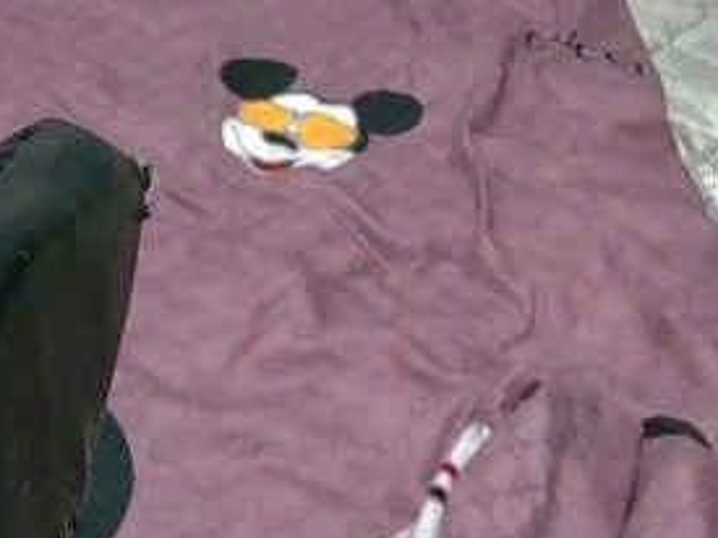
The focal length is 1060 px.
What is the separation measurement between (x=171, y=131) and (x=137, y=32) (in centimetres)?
12.4

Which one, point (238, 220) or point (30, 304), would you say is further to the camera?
point (238, 220)

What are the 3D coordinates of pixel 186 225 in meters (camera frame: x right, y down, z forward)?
(-0.099, -0.026, 0.621)

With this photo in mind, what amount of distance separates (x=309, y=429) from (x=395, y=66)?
1.059ft

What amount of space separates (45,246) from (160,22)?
0.738 m

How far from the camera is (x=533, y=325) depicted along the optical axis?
566 millimetres

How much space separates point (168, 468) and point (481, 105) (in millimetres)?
335

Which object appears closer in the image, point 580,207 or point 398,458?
point 398,458

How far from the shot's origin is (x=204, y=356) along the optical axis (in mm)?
549

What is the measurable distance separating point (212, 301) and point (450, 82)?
25.7cm

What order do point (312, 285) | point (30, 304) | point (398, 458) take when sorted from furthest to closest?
1. point (312, 285)
2. point (398, 458)
3. point (30, 304)

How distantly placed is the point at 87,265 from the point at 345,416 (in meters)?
0.442

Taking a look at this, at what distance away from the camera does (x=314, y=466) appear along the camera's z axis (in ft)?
1.646

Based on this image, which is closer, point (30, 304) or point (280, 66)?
point (30, 304)

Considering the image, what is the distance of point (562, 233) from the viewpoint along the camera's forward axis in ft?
2.013

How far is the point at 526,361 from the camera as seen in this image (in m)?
0.549

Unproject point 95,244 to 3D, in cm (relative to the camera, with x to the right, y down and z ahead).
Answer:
(-2.1, -0.2, 8.7)

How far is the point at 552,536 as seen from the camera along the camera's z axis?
0.403 m

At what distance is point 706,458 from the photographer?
446 millimetres

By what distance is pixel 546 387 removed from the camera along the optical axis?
43.4 cm

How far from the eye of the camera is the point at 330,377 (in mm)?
538

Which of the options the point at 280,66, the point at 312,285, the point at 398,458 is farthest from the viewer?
the point at 280,66

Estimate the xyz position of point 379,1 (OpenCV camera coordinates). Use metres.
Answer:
(0.016, -0.208, 0.809)
